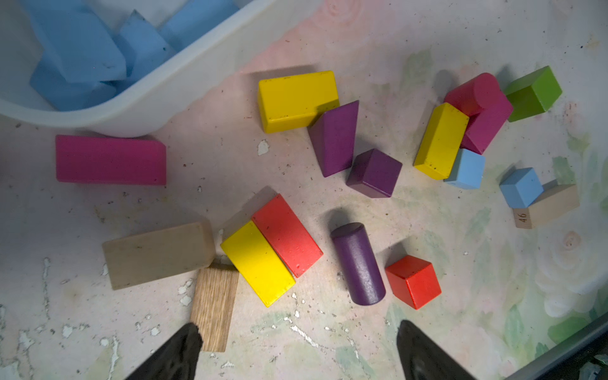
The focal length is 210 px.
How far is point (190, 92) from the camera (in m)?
0.143
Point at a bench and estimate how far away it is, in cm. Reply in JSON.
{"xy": [328, 39], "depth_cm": 18.6}
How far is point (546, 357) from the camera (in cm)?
25.6
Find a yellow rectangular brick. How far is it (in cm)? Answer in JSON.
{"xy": [440, 139], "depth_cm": 19.6}
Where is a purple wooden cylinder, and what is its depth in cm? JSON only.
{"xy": [358, 262], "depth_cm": 16.8}
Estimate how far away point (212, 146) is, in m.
0.169
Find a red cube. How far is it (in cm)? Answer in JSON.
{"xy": [413, 281], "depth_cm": 18.0}
